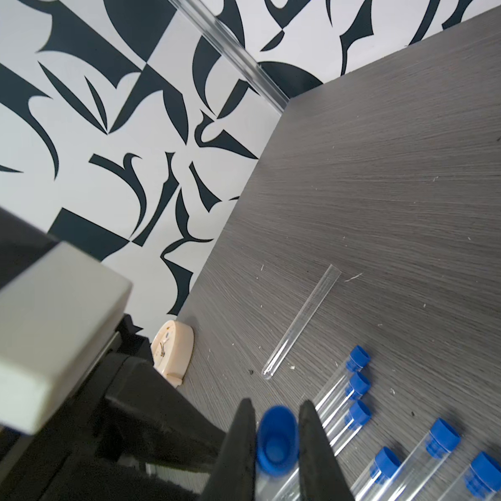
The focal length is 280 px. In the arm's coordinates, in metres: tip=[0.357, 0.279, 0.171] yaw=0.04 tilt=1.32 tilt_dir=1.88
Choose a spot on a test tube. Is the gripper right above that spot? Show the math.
Test tube: pixel (483, 477)
Going straight down, the gripper lands at: (289, 412)
Error right in the image ~ 0.009 m
Error up in the image ~ -0.006 m
Image right, in the arm's axes = (cos(yaw), sin(yaw)) = (cos(0.04), sin(0.04)) = (0.999, 0.040)
Image up, in the arm's axes = (-sin(yaw), cos(yaw)) = (-0.040, 0.999)
Move = error right * image right + error up * image up = 0.009 * (0.999, 0.040) + (-0.006) * (-0.040, 0.999) = (0.009, -0.006) m
Target = tip + move = (0.357, 0.279) + (0.009, -0.006) = (0.366, 0.273) m
Distance to move = sqrt(0.009**2 + (-0.006)**2) = 0.011 m
Lined up (within 0.02 m)? 0.011 < 0.02, so yes
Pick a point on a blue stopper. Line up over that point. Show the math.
Blue stopper: pixel (277, 432)
Going straight down, the gripper lands at: (289, 412)
Error right in the image ~ 0.002 m
Error up in the image ~ -0.007 m
Image right, in the arm's axes = (cos(yaw), sin(yaw)) = (cos(0.04), sin(0.04)) = (0.999, 0.040)
Image up, in the arm's axes = (-sin(yaw), cos(yaw)) = (-0.040, 0.999)
Move = error right * image right + error up * image up = 0.002 * (0.999, 0.040) + (-0.007) * (-0.040, 0.999) = (0.002, -0.007) m
Target = tip + move = (0.357, 0.279) + (0.002, -0.007) = (0.359, 0.272) m
Distance to move = sqrt(0.002**2 + (-0.007)**2) = 0.007 m
Lined up already (within 0.02 m)? 0.007 < 0.02, so yes
